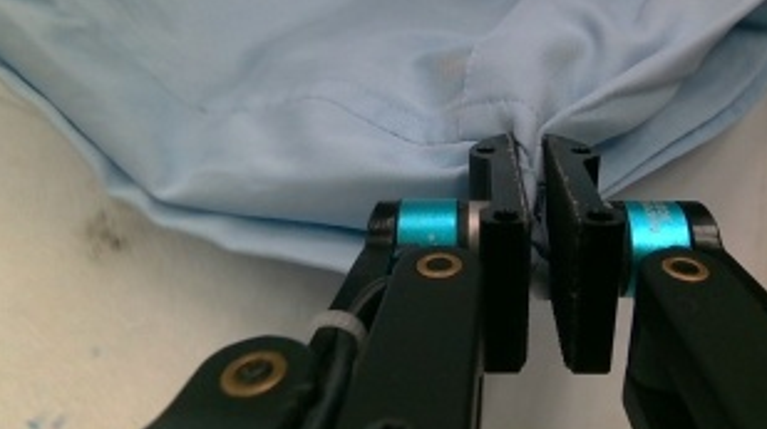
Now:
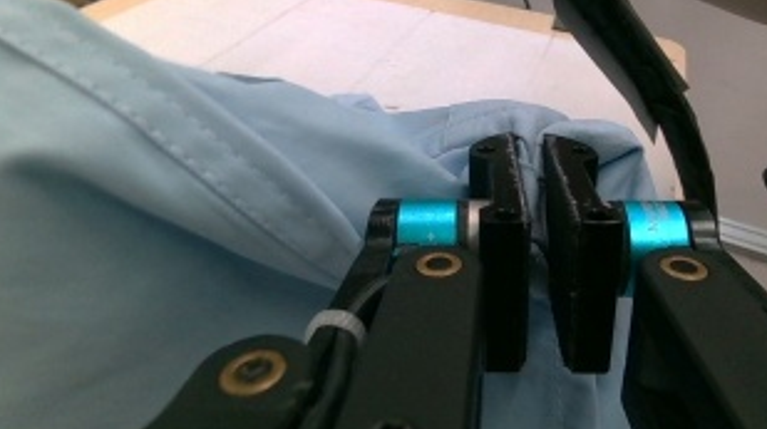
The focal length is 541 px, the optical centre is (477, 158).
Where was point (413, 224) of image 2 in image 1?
moved
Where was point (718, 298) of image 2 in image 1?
on the gripper
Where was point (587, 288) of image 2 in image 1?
on the gripper
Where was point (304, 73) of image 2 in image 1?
out of view
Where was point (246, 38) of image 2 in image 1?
out of view
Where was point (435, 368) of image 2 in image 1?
on the gripper
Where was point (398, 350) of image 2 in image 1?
on the gripper
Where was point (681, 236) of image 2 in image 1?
on the gripper
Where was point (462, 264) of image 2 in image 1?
on the gripper
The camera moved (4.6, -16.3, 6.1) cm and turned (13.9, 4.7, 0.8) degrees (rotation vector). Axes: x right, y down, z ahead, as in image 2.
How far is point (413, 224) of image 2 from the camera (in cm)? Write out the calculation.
Match in image 1: it moved, so can't triangulate
Estimated depth: about 8.5 cm
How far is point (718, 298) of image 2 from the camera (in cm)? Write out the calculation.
Match in image 1: it moves with the camera, so can't triangulate
Estimated depth: about 6.5 cm
